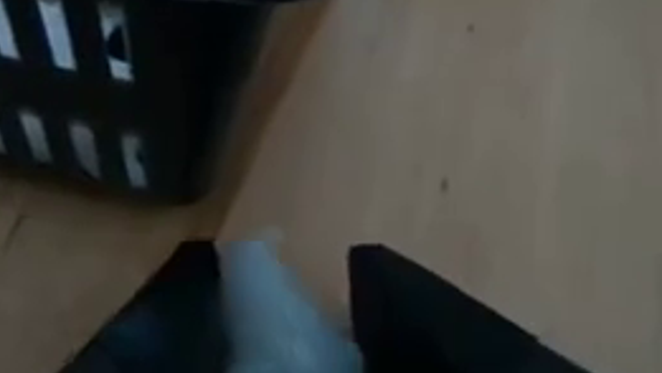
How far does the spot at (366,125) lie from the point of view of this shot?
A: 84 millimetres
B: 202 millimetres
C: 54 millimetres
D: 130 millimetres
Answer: D: 130 millimetres
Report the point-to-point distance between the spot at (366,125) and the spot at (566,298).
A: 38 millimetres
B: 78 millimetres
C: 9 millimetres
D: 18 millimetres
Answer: A: 38 millimetres
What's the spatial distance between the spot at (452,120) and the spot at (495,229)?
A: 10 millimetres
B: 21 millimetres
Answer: B: 21 millimetres
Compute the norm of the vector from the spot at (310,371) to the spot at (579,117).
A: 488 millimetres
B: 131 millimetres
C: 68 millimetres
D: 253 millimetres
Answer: C: 68 millimetres
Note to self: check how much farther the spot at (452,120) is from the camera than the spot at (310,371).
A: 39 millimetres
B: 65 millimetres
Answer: A: 39 millimetres
